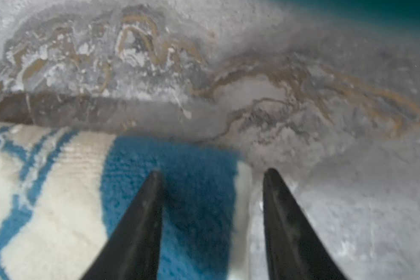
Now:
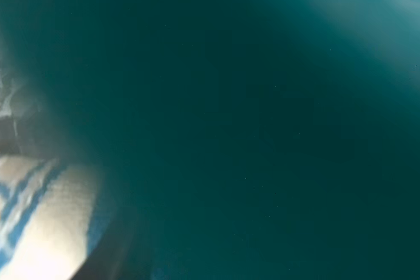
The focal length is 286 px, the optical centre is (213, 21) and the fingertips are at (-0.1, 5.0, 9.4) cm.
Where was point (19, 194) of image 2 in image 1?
[35, 156]
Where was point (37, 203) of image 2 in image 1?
[52, 163]
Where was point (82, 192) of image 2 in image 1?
[92, 153]
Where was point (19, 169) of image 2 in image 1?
[34, 135]
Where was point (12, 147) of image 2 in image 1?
[26, 119]
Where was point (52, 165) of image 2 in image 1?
[63, 131]
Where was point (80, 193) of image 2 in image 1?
[90, 155]
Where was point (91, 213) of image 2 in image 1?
[102, 172]
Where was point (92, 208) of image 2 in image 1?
[102, 167]
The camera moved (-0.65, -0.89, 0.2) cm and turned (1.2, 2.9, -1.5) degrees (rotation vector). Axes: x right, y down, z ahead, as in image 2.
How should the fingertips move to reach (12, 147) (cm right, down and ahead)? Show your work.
Same point in image 1: (26, 119)
Lens distortion: small
Without the rotation = (26, 119) rotated by (-1.2, -2.9, 1.5) degrees = (0, 124)
Parallax in y = 124 − 147 = -23 px
Pixels from centre = 124 − 21 = 103 px
Depth = (focal length × move down − pixels from centre × move ahead) ÷ parallax = (286 × (-0.89) − 103 × 0.2) ÷ (-23) = (-254.54 − 20.6) ÷ (-23) = -275.14 ÷ (-23) = 12.0 cm
Right of the camera ≈ -8.4 cm
Down from the camera ≈ 5.0 cm
Offset = (right, down, depth) − fingertips = (-8.4, 5.0, 12.0) − (-0.1, 5.0, 9.4) = (-8.3, 0.0, 2.6) cm
Between the fingers? no
